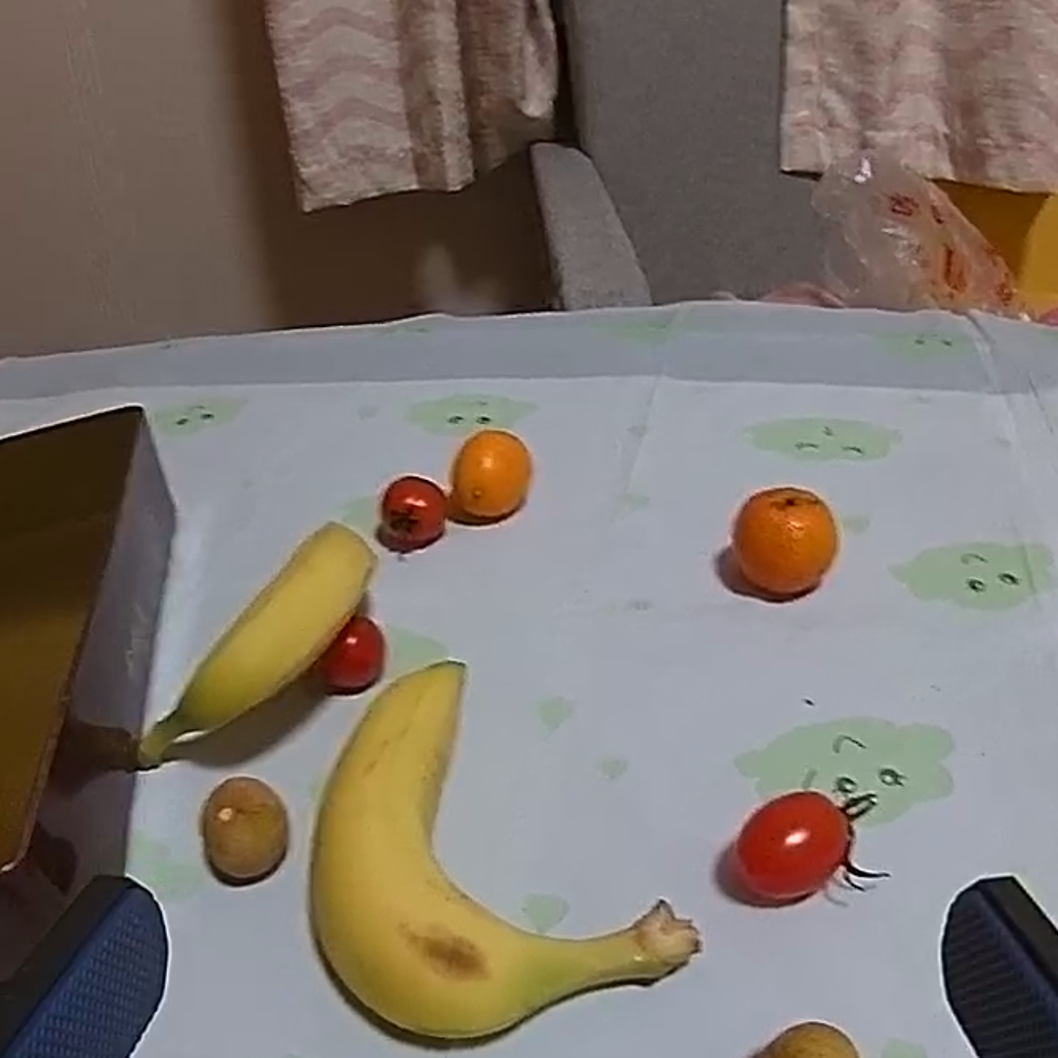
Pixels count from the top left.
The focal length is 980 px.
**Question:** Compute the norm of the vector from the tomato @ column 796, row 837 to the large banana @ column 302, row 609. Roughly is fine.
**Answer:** 160 mm.

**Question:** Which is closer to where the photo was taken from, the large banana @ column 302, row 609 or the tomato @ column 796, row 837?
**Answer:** The tomato.

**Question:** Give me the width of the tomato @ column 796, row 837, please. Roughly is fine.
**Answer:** 32 mm.

